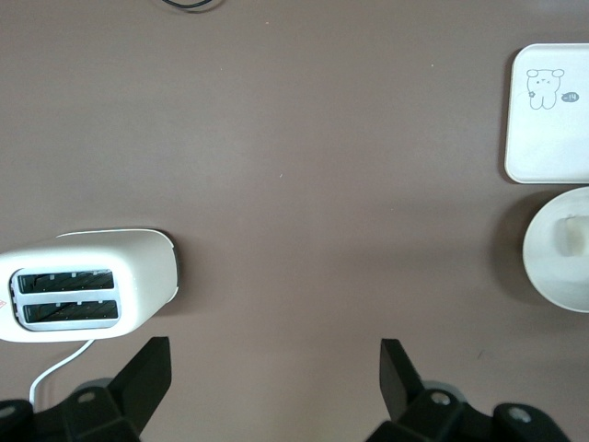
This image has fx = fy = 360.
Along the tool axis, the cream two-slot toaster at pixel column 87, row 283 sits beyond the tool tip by 32.8 centimeters.
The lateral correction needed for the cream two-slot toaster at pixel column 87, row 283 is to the left.
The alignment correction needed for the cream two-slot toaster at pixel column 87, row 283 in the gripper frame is 28.4 centimeters left and 4.8 centimeters down.
